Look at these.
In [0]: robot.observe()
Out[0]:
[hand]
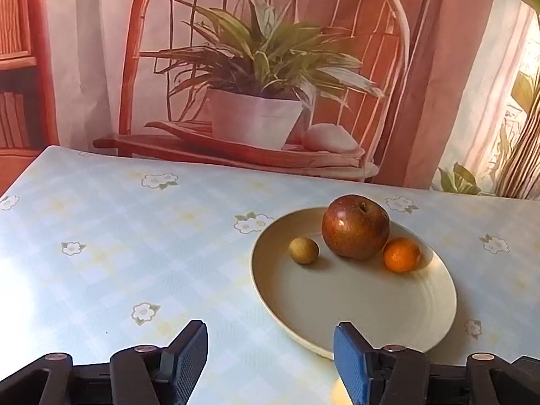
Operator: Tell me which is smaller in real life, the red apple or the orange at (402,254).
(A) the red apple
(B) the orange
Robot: (B)
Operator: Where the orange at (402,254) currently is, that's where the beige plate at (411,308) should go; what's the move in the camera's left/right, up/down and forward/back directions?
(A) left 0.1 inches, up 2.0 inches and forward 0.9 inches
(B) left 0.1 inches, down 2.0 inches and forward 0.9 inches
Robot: (A)
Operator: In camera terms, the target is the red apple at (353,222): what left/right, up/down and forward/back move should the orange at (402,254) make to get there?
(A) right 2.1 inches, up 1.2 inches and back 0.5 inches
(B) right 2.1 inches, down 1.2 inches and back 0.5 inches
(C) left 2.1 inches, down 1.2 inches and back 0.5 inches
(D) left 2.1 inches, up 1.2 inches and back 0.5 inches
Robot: (D)
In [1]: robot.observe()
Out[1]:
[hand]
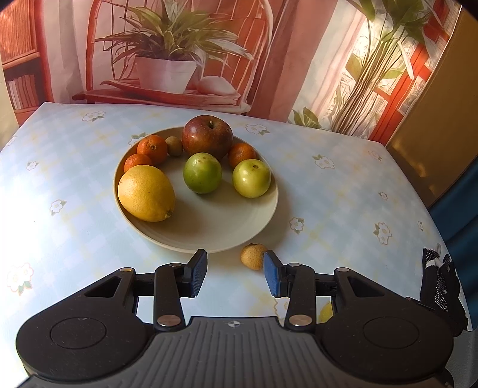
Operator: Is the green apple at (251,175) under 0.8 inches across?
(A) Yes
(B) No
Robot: (B)
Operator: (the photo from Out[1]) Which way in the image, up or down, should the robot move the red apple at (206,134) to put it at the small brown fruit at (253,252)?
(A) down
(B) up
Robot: (A)
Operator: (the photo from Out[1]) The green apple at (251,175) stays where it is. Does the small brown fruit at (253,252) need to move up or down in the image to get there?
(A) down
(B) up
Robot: (B)
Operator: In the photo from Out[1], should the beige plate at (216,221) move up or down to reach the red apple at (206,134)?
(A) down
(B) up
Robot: (B)
